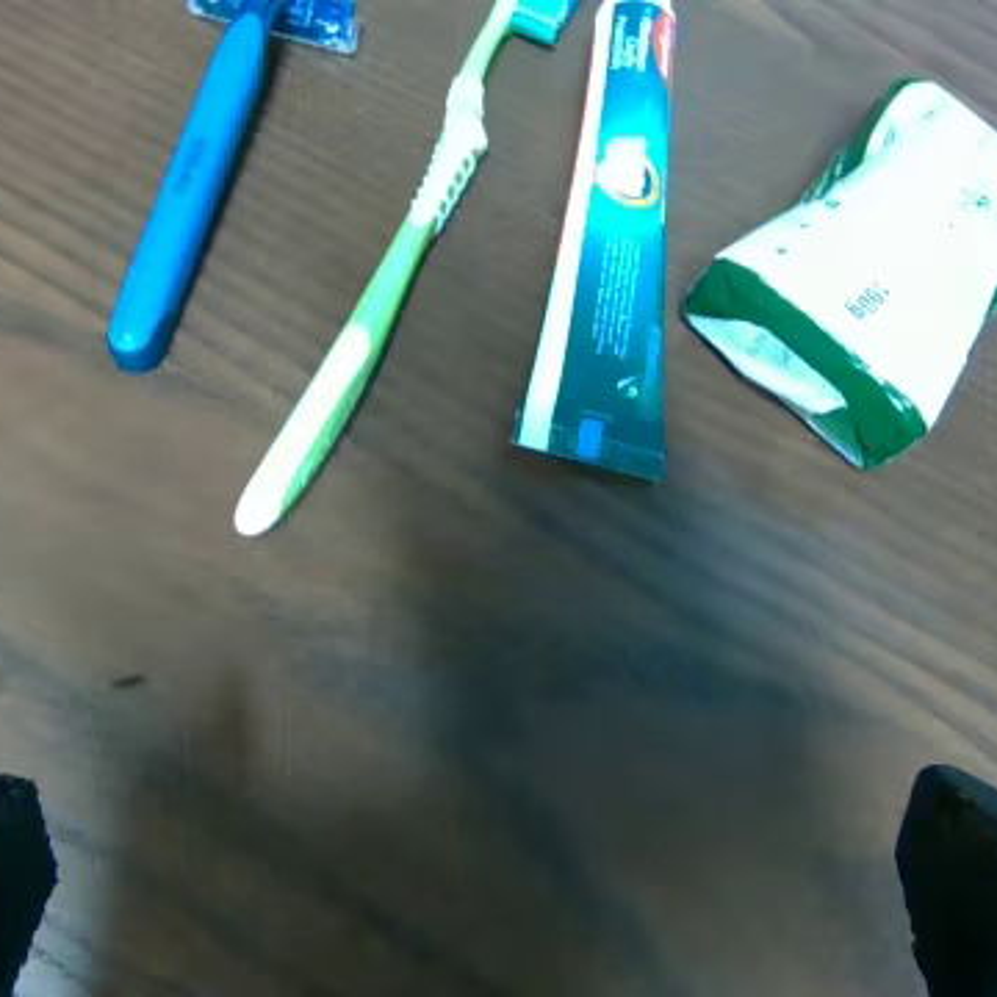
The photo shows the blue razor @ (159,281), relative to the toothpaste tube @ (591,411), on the left.
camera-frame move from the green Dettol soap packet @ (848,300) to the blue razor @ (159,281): 14.2 cm to the left, 0.5 cm up and 0.4 cm forward
